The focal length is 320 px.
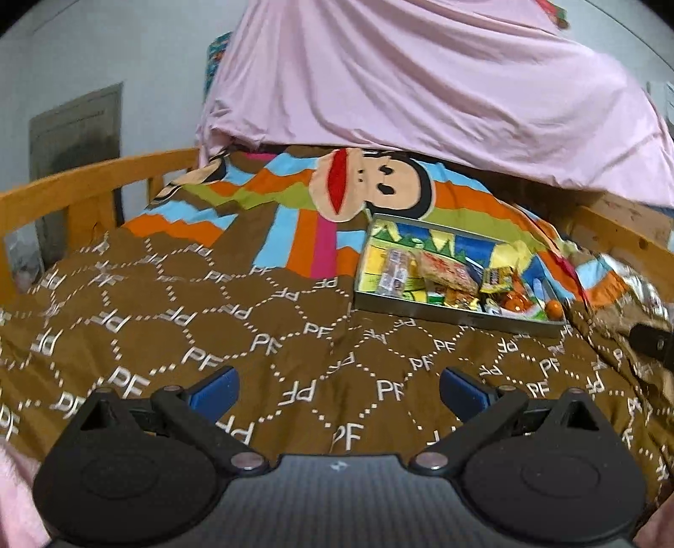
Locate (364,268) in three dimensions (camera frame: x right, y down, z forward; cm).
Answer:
(4.7, -1.0, 54.2)

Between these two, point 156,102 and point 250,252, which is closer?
point 250,252

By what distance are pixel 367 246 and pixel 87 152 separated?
1558 mm

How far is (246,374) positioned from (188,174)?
1.989 feet

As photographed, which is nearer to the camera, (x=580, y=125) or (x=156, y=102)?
(x=580, y=125)

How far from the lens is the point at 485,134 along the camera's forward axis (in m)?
0.71

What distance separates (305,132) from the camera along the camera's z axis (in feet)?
2.74

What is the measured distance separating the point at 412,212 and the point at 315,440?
1.804 feet

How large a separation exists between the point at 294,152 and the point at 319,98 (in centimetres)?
21.5

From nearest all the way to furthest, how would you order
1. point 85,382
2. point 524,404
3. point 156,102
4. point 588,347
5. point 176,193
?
point 524,404 → point 85,382 → point 588,347 → point 176,193 → point 156,102

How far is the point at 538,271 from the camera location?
529mm

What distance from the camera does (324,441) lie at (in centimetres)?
22.6

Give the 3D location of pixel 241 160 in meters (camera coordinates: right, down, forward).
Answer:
(-0.269, -0.323, 0.819)

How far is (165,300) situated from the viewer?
303mm

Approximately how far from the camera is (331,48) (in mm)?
820

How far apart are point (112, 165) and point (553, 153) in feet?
3.38

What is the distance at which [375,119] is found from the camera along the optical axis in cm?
80.2

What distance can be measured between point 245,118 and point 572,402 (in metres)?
0.94

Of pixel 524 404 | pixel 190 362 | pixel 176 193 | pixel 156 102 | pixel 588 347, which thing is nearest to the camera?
pixel 524 404

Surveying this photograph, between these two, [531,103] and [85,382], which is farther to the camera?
[531,103]

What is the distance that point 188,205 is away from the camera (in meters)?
0.54

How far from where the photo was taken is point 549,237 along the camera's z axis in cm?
65.6

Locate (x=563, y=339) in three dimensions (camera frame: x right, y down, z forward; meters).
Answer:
(0.371, 0.101, 0.408)
